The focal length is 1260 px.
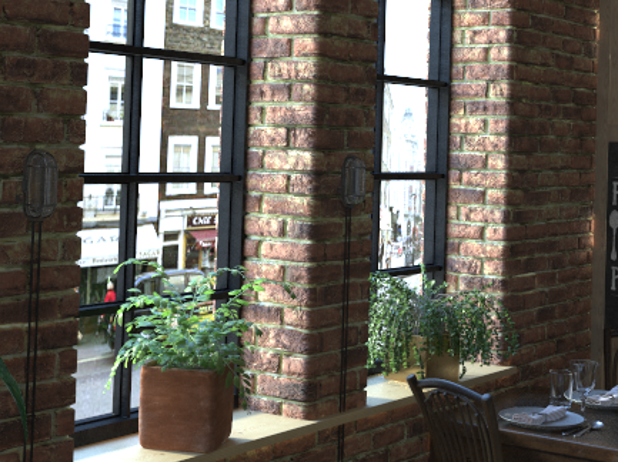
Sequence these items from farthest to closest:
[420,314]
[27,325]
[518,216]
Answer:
[518,216], [420,314], [27,325]

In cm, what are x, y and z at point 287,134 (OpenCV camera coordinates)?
(-6, -28, 363)

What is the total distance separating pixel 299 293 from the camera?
3621mm

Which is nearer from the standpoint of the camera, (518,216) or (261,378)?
(261,378)

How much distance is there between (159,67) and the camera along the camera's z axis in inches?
135

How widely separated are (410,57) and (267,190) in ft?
3.61

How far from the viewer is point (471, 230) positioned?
466 centimetres

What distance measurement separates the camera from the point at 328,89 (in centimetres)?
360

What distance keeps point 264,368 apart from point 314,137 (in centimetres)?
69

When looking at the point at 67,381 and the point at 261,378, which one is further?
the point at 261,378

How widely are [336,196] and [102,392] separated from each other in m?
0.88

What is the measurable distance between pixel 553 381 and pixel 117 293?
170cm

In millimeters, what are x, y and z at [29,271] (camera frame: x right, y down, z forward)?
(-604, 86, 2732)

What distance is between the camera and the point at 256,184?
3.70 m

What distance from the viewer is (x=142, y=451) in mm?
3218

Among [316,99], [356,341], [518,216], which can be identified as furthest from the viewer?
[518,216]

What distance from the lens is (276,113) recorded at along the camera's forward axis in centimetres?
364

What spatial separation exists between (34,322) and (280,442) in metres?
0.99

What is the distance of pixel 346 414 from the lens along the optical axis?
3.73 m

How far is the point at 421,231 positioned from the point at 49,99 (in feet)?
7.17

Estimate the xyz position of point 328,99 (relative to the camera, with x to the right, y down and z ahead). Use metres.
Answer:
(0.06, -0.38, 3.60)

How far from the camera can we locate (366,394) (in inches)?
152

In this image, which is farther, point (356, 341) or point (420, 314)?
point (420, 314)
